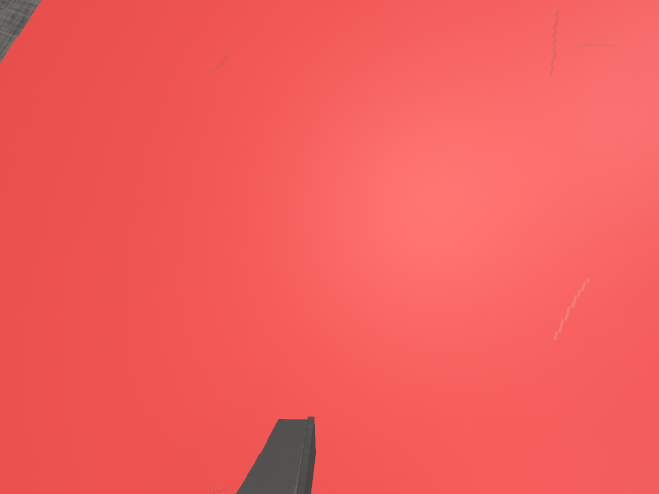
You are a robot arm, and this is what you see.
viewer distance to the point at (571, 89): 15 centimetres
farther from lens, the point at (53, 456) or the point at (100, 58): The point at (100, 58)
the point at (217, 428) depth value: 13 centimetres
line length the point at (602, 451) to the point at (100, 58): 16 centimetres
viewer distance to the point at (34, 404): 13 centimetres
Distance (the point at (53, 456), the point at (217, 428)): 4 centimetres
